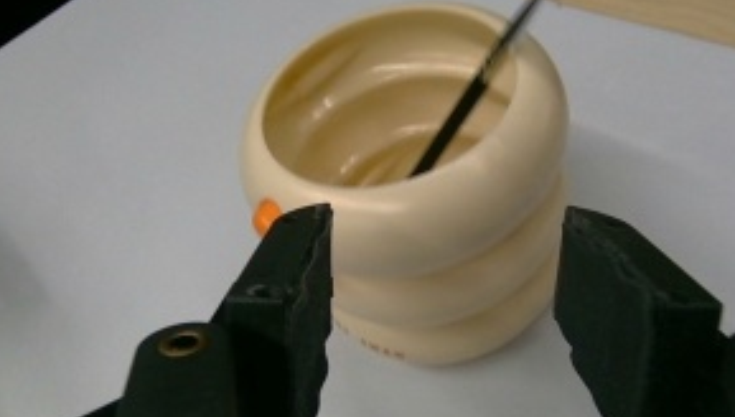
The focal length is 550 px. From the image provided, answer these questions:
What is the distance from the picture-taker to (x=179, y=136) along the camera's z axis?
0.34m

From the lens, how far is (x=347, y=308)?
0.612ft

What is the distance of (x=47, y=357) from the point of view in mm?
272

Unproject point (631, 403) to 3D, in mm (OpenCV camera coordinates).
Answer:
(36, 26, 73)

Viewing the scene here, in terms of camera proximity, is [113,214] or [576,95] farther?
[113,214]

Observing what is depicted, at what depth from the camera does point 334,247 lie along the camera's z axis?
151 millimetres

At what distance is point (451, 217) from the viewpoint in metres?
0.14

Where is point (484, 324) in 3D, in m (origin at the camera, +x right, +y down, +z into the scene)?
(0.040, 0.040, 0.188)

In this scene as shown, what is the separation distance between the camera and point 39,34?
1.603 ft

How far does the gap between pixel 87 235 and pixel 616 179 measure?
0.28 meters

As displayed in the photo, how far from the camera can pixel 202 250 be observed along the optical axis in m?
0.28

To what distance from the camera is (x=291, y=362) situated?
0.07 m

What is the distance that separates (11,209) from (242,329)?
0.35 metres

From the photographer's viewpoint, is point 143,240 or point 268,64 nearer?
point 143,240

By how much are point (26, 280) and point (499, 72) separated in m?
0.27

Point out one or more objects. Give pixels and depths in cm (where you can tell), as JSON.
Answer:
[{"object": "thin black brush", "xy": [481, 80]}, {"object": "cream ribbed cup", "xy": [408, 184], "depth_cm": 14.4}, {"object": "white table", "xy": [44, 156], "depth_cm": 37.4}]

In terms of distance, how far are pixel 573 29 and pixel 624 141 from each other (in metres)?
0.09

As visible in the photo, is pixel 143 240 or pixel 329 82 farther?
pixel 143 240
